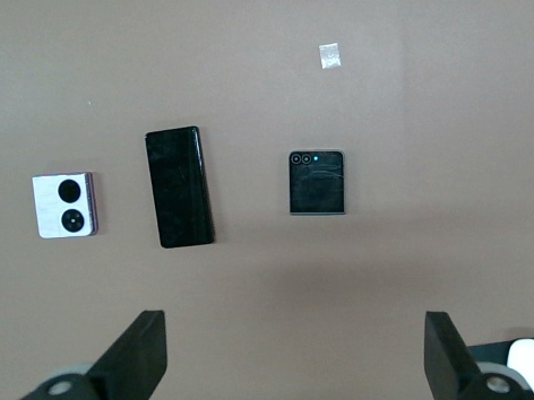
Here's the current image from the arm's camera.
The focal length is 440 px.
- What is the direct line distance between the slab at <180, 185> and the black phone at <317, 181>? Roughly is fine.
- Approx. 0.18 metres
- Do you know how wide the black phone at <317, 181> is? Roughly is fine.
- Approx. 0.07 metres
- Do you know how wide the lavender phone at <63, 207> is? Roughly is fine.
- Approx. 0.08 metres
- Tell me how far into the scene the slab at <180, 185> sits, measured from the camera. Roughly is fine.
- Approx. 0.58 metres
